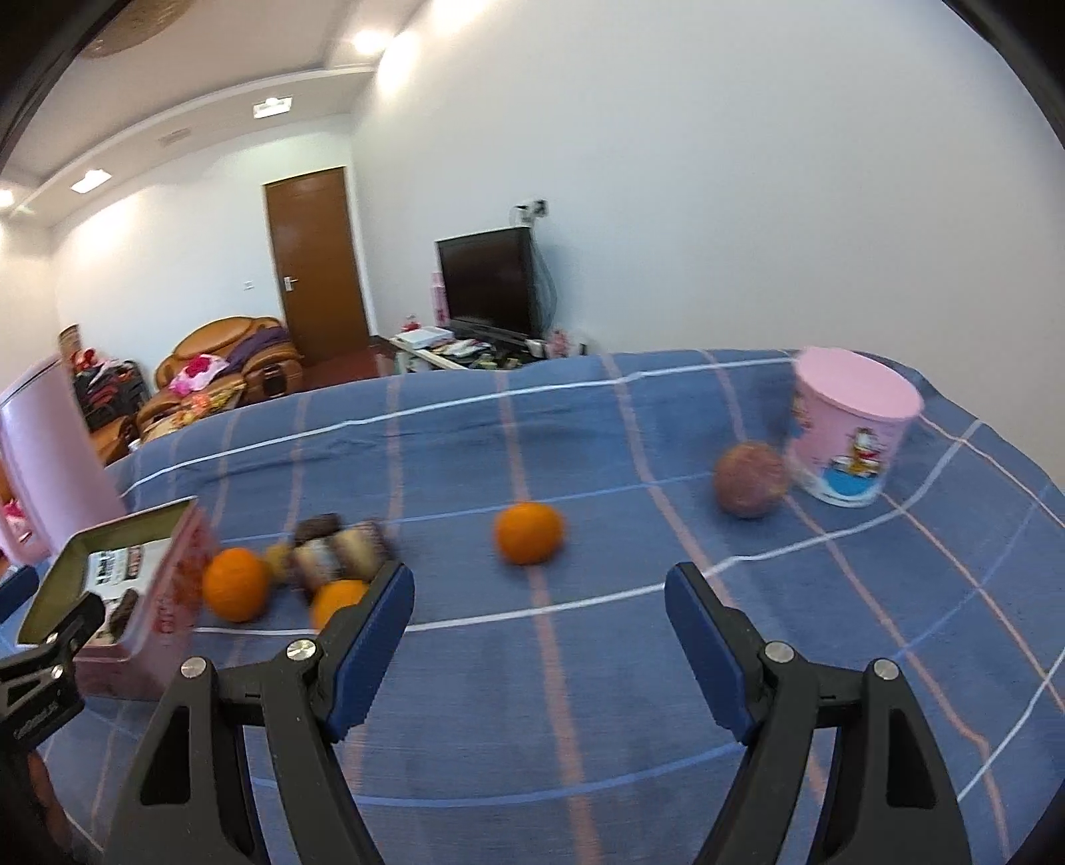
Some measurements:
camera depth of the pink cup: 7.7 in.
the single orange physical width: 1.5 in.
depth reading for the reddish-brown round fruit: 8.5 in.
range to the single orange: 8.5 in.
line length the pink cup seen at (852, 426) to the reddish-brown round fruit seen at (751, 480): 3.1 in.
